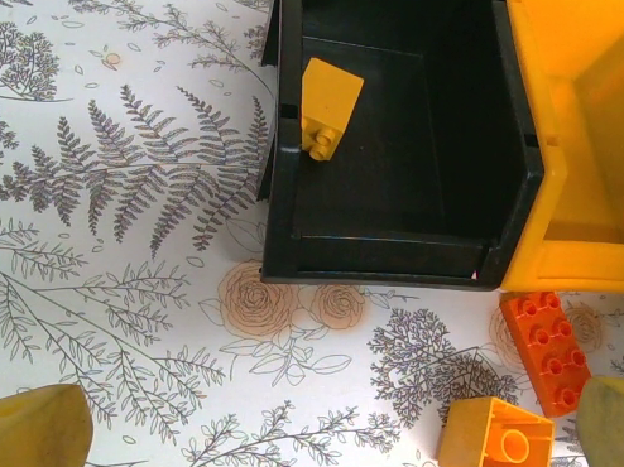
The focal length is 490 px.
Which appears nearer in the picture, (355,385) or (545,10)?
(355,385)

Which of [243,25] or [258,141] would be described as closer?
[258,141]

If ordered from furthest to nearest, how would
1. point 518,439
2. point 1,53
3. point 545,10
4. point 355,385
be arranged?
point 545,10
point 1,53
point 355,385
point 518,439

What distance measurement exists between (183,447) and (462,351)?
0.482 ft

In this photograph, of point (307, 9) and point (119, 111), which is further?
point (307, 9)

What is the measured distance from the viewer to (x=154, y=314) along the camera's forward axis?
234mm

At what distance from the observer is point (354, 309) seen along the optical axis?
25.6cm

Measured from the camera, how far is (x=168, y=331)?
0.233m

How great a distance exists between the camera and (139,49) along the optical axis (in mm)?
285

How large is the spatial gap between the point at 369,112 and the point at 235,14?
4.20 inches

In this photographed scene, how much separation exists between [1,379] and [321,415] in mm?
140

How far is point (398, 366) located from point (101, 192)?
0.174 m

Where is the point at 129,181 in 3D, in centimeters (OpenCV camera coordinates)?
(-9.4, -2.7, 25.5)

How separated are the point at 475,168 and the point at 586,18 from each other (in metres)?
0.137

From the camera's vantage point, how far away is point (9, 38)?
0.270 meters

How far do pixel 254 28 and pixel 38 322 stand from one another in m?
0.209

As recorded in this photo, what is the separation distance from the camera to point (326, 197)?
274 millimetres

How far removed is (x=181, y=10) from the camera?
30.2 centimetres

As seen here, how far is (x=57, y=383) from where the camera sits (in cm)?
21.5

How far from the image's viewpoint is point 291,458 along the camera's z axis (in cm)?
22.4

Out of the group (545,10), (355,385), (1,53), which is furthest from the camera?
(545,10)

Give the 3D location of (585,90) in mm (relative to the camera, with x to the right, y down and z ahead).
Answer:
(195, -102, 342)

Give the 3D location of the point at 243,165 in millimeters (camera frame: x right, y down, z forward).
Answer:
(-38, -37, 273)
